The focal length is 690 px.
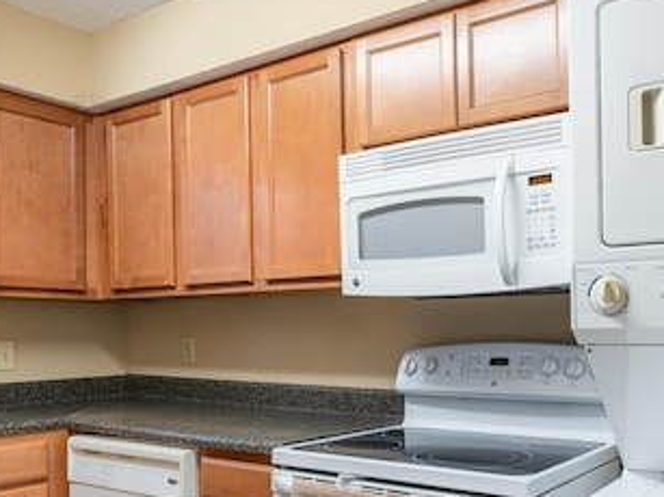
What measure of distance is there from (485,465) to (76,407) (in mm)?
2005

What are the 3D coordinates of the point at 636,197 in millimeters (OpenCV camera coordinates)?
(524, -90, 1135)

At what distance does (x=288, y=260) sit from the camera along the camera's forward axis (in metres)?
2.34

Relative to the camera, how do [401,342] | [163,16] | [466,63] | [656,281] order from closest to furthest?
1. [656,281]
2. [466,63]
3. [401,342]
4. [163,16]

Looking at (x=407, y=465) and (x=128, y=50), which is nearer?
(x=407, y=465)

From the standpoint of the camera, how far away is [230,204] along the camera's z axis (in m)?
2.55

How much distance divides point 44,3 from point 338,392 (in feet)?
5.87

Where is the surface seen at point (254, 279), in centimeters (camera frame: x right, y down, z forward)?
(-25, 12, 246)

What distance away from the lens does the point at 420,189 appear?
1879 mm

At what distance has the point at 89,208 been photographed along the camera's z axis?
305 centimetres

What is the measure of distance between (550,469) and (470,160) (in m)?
0.81

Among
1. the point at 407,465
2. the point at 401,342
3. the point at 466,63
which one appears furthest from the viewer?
the point at 401,342

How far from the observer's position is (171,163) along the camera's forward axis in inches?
110

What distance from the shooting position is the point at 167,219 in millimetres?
2782

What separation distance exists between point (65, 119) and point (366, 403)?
5.47 ft

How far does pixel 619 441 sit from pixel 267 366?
1774mm

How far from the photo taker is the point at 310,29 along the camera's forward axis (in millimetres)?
2291

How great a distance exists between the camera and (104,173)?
3064 mm

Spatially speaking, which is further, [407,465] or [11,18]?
[11,18]

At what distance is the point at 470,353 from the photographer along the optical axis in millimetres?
2017

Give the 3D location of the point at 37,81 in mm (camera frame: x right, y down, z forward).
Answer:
(-1068, -608, 2929)

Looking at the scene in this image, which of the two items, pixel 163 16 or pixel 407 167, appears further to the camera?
pixel 163 16

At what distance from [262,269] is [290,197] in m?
0.27
